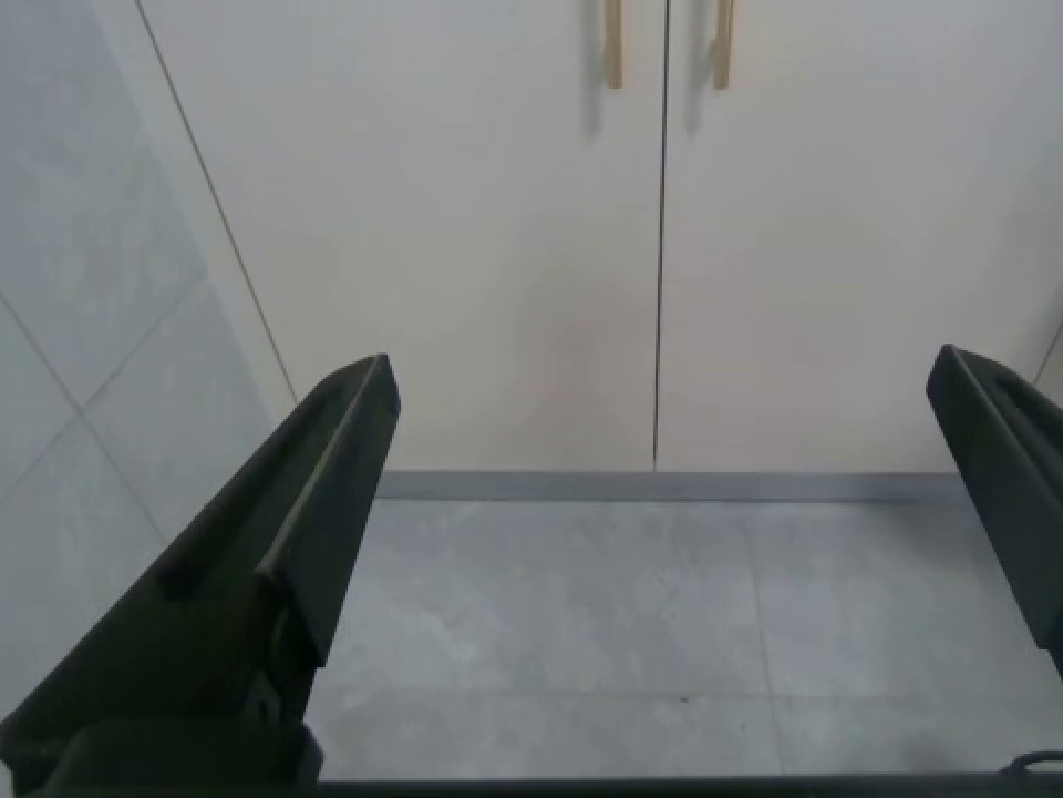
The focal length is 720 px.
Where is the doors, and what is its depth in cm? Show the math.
Location: (461, 222)
Opposite edges: (233, 234), (658, 234)
Apparent size = 658 - 233 = 425 px
Actual size: about 40.4 cm
Distance = focal length * actual size / apparent size = 720 * 40.4 / 425 = 68.4 cm
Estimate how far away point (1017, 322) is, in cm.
73.1
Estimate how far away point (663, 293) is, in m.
0.718
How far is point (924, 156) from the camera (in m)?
0.615
